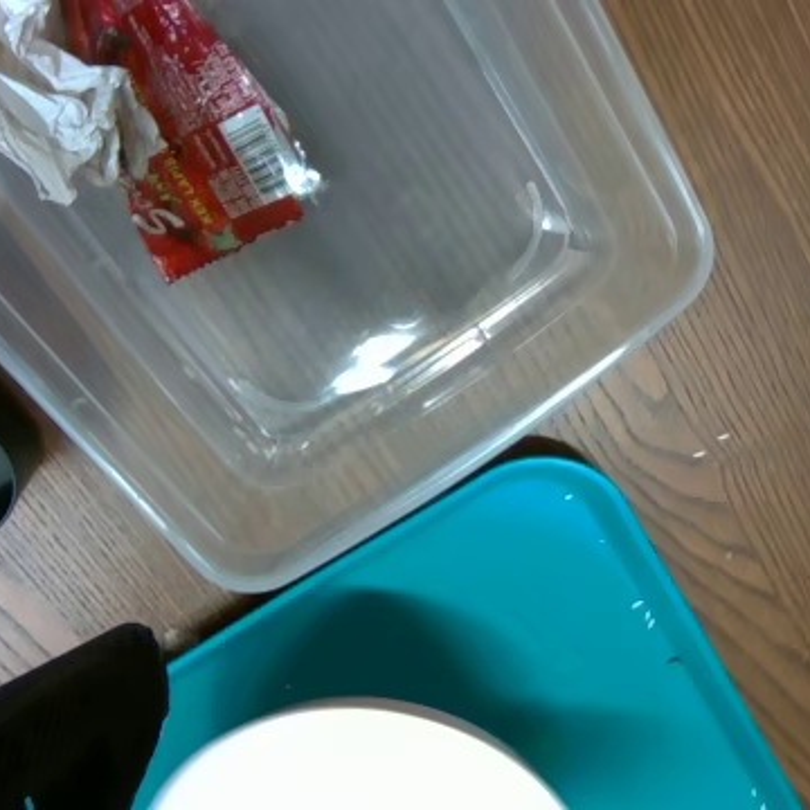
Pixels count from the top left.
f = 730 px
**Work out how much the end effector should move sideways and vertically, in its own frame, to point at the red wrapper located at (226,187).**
left by 10.4 centimeters, up by 2.8 centimeters

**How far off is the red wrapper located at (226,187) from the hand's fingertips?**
22.6 centimeters

